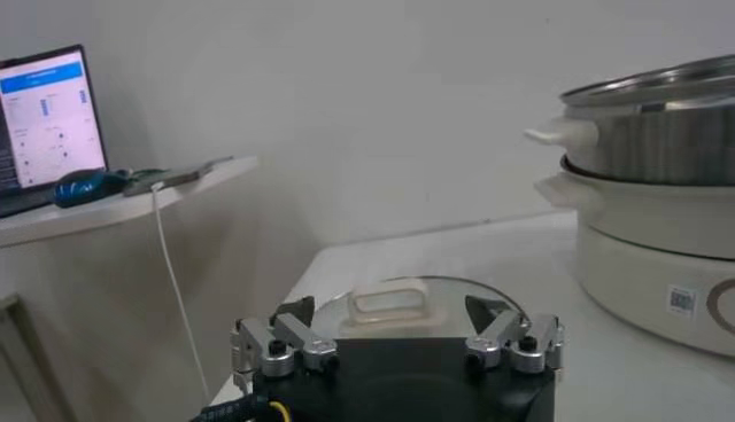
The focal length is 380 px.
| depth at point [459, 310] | 17.6 inches. |
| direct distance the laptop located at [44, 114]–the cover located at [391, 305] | 28.4 inches. |
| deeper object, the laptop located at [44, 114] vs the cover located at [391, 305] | The laptop. |
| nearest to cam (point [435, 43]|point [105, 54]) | Point [435, 43]. |
